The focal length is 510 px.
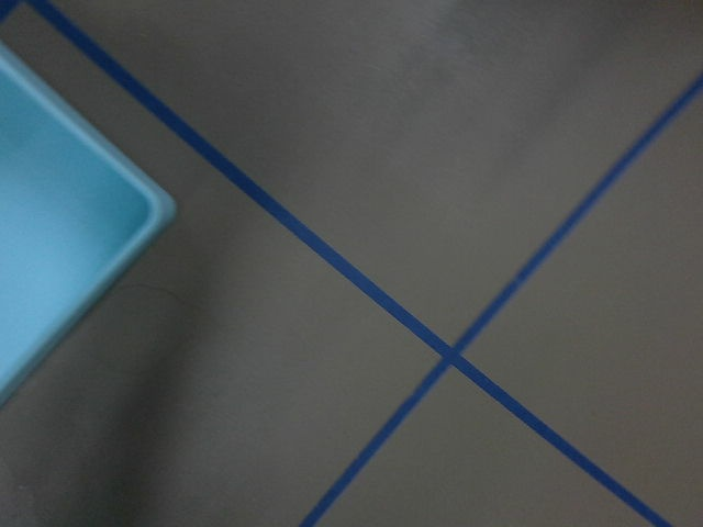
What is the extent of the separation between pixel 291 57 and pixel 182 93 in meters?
0.079

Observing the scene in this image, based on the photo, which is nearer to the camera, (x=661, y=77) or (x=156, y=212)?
(x=156, y=212)

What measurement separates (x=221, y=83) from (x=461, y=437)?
1.069ft

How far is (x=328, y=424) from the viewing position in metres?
0.392

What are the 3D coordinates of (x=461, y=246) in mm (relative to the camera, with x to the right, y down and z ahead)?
(85, -12, 391)

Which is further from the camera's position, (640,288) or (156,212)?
(640,288)

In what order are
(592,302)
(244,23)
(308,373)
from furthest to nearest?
(592,302) → (308,373) → (244,23)

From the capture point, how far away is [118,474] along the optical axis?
1.225 feet

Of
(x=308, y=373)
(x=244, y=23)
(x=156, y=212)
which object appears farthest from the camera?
(x=308, y=373)

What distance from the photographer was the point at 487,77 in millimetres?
378

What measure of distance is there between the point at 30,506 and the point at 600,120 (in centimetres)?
51.8

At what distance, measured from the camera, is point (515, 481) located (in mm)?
421

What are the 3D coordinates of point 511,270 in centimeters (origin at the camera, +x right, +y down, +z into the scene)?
(12.6, 0.7, 39.9)

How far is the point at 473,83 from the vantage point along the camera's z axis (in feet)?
1.236

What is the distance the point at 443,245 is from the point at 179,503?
28.0cm

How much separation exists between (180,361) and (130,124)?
0.171 meters

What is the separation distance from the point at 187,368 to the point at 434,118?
0.259 m

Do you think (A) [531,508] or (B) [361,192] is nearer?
(B) [361,192]

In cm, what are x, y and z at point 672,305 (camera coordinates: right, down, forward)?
(26.9, 3.7, 42.3)

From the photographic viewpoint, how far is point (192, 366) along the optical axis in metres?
0.372

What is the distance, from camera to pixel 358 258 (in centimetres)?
38.0

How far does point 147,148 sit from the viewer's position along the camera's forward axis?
35.1 centimetres

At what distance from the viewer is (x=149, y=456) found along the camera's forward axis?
375 mm
